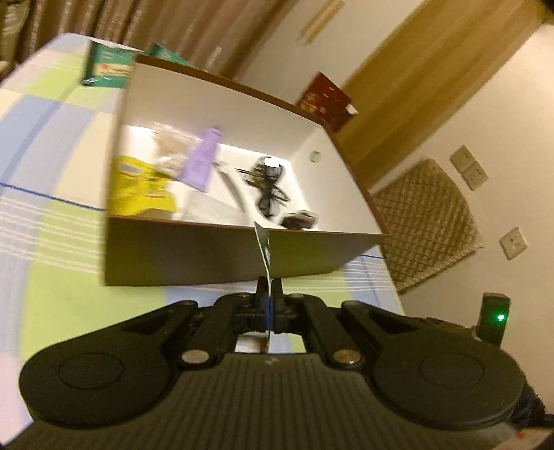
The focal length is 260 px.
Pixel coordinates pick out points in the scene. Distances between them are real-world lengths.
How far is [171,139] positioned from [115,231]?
0.762ft

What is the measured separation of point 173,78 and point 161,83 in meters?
0.018

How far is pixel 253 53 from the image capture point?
49.22 inches

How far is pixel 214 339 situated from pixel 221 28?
1492mm

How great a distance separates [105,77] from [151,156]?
209mm

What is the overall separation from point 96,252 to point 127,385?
0.743 ft

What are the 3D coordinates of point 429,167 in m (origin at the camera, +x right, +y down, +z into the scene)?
(0.619, -0.200, 0.863)

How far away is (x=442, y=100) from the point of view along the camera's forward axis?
752 millimetres

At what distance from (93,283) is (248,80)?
4.385 ft

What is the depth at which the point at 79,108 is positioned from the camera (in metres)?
0.282

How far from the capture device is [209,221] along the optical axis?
0.290m

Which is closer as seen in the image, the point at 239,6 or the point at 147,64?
the point at 147,64

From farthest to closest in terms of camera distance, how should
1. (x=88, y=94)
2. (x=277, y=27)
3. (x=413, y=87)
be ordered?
(x=277, y=27) > (x=413, y=87) > (x=88, y=94)

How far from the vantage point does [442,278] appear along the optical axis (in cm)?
80.0

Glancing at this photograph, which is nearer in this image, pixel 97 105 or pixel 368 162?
pixel 97 105

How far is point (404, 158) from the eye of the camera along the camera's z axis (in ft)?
3.322

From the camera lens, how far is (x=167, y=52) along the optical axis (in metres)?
0.424

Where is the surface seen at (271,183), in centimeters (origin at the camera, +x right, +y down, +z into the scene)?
(-0.1, -5.3, 39.5)

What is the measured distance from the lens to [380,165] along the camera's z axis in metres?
1.033

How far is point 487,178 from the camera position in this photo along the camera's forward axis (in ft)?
2.284

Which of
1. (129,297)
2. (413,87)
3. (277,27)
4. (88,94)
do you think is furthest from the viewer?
(277,27)

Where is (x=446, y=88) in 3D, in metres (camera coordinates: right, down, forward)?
(0.651, -0.484, 0.705)
